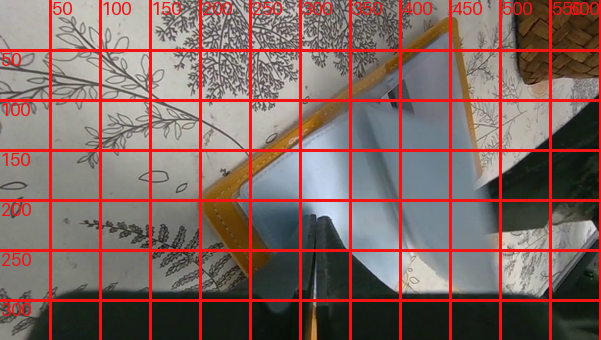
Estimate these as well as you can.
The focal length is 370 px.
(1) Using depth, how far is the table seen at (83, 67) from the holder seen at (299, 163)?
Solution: 7.6 cm
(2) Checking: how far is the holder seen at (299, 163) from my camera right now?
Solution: 14.5 cm
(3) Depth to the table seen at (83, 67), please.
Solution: 10.1 cm
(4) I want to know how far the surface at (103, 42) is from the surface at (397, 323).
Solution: 10.6 cm
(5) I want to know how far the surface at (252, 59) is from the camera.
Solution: 13.0 cm
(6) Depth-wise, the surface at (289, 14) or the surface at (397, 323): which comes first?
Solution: the surface at (397, 323)
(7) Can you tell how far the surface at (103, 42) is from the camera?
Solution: 10.3 cm
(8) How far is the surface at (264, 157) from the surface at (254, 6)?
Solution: 5.2 cm
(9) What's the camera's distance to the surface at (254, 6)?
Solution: 12.8 cm
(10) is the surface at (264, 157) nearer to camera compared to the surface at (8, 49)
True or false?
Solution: false
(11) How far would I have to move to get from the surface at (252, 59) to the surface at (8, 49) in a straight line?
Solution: 6.6 cm
